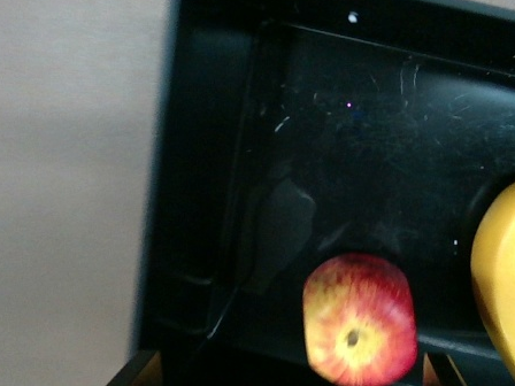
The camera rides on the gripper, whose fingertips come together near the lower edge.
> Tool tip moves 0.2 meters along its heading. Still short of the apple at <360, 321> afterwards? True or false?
false
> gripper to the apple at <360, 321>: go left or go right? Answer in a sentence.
To line up with the apple at <360, 321>, the gripper must shift right.
